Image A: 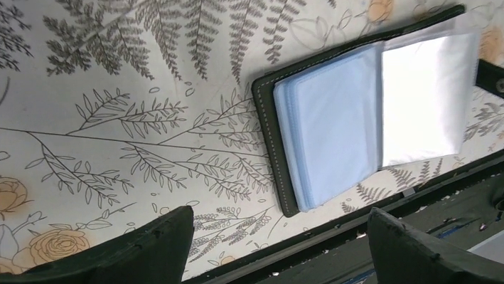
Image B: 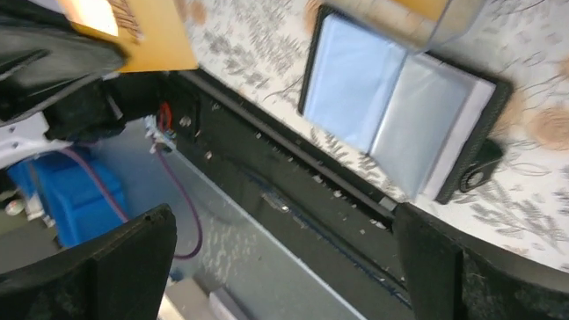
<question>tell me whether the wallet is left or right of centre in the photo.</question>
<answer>right</answer>
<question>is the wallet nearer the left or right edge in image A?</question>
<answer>right</answer>
